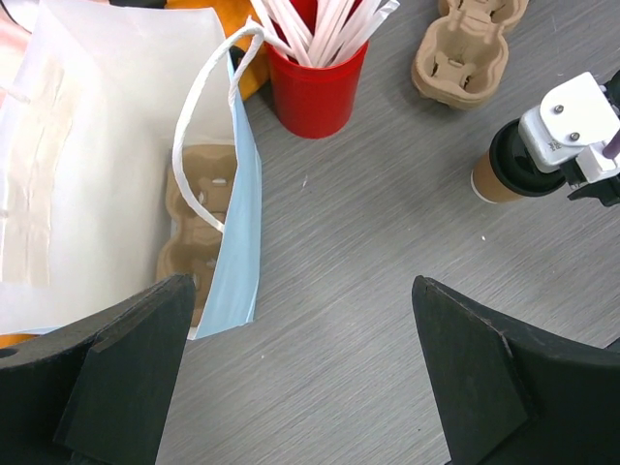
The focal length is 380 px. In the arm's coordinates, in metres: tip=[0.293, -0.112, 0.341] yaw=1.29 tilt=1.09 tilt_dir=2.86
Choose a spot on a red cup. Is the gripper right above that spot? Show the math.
Red cup: pixel (315, 97)
Spot straight below the gripper: (307, 305)
Error right in the picture ≈ 0.009 m
Error up in the picture ≈ 0.217 m
Picture right, in the arm's axes = (cos(yaw), sin(yaw)) = (cos(1.29), sin(1.29)) = (0.277, 0.961)
Picture up, in the arm's axes = (-sin(yaw), cos(yaw)) = (-0.961, 0.277)
Move = error right × picture right + error up × picture up = 0.009 × (0.277, 0.961) + 0.217 × (-0.961, 0.277) = (-0.206, 0.069) m
Target = tip + move = (0.293, -0.112) + (-0.206, 0.069) = (0.087, -0.043) m
Distance to move = √((-0.206)² + 0.069²) = 0.217 m
Lined up (within 0.02 m)? 0.217 ≥ 0.02, so no
